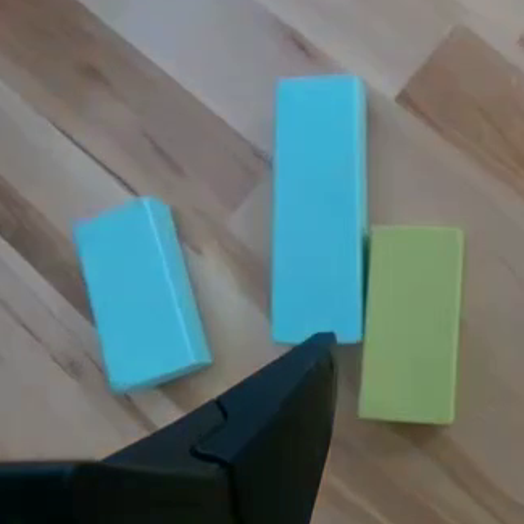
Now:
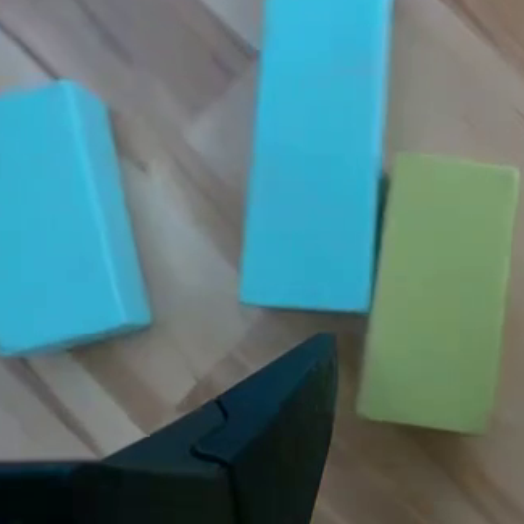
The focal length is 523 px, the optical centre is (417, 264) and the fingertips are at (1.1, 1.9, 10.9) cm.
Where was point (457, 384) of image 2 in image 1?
[427, 387]
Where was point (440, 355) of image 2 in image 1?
[414, 367]
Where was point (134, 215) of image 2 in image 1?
[195, 286]
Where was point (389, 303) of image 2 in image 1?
[376, 333]
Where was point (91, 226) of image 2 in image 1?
[168, 297]
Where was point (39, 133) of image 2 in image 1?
[130, 236]
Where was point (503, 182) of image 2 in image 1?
[450, 240]
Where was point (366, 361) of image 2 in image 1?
[363, 378]
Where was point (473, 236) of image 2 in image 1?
[432, 280]
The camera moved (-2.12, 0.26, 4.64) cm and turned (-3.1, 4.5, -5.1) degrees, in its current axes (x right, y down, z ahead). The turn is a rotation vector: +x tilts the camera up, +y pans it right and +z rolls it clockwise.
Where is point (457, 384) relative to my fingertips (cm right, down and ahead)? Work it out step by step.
Match in image 1: (427, 387)
Lens distortion: small
Corrected for the turn = (427, 387) rotated by (3.1, -4.5, 5.1) degrees = (376, 356)
Disparity in x = 376 - 457 = -81 px
Pixels from centre = 376 - 417 = -41 px
Depth = (focal length × move right - pixels from centre × move ahead) / disparity = (523 × (-2.12) - (-41) × 4.64) / (-81) = (-1108.76 - (-190.24)) / (-81) = -918.52 / (-81) = 11.3 cm
Right of the camera = (x - centre x) × depth / focal length = (457 - 417) × 11.3 / 523 = 0.9 cm
Down from the camera = (y - centre y) × depth / focal length = (384 - 264) × 11.3 / 523 = 2.6 cm
From the fingertips = (right, down, depth) - fingertips = (0.9, 2.6, 11.3) - (1.1, 1.9, 10.9) = (-0.2, 0.7, 0.4) cm
Between the fingers? yes
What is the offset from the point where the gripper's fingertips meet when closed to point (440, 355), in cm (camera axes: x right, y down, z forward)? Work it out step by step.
Match in image 1: (414, 367)
Lens distortion: small
Corrected for the turn = (414, 367) rotated by (3.1, -4.5, 5.1) degrees = (365, 336)
Disparity in x = 365 - 440 = -75 px
Pixels from centre = 365 - 417 = -52 px
Depth = (focal length × move right - pixels from centre × move ahead) / disparity = (523 × (-2.12) - (-52) × 4.64) / (-75) = (-1108.76 - (-241.28)) / (-75) = -867.48 / (-75) = 11.6 cm
Right of the camera = (x - centre x) × depth / focal length = (440 - 417) × 11.6 / 523 = 0.5 cm
Down from the camera = (y - centre y) × depth / focal length = (355 - 264) × 11.6 / 523 = 2.0 cm
From the fingertips = (right, down, depth) - fingertips = (0.5, 2.0, 11.6) - (1.1, 1.9, 10.9) = (-0.6, 0.1, 0.7) cm
Between the fingers? maybe
